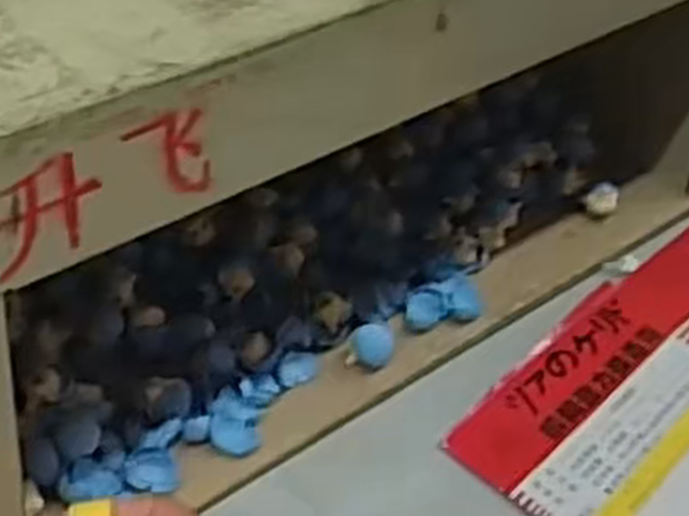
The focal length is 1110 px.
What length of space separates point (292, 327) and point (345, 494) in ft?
0.34

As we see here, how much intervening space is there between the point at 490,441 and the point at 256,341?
0.14 meters

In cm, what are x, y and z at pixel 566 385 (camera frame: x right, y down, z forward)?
(13.1, 7.5, 67.9)

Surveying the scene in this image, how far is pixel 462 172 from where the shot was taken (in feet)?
2.60

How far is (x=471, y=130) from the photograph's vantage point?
2.684 feet

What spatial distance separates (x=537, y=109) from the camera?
2.840 ft

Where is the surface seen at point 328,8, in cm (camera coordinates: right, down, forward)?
(-0.7, -10.3, 45.5)

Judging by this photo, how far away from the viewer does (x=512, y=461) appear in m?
0.64

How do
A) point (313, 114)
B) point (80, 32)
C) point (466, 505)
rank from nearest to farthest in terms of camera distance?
point (80, 32), point (313, 114), point (466, 505)

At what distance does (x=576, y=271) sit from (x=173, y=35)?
40.7 cm

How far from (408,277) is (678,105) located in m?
0.24

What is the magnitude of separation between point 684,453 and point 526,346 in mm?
108

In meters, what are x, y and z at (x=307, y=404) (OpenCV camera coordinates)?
(-0.021, 0.083, 0.638)

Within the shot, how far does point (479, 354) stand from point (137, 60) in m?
0.35

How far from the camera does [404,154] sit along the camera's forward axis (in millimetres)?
807

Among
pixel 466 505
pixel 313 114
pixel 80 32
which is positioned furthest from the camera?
pixel 466 505

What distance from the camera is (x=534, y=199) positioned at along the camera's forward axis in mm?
785

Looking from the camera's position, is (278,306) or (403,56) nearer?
(403,56)

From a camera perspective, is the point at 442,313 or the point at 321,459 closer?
the point at 321,459

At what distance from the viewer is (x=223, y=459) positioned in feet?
2.01

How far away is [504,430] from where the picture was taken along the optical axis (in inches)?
25.63

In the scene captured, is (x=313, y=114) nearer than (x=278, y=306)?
Yes

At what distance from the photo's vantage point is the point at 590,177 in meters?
0.80
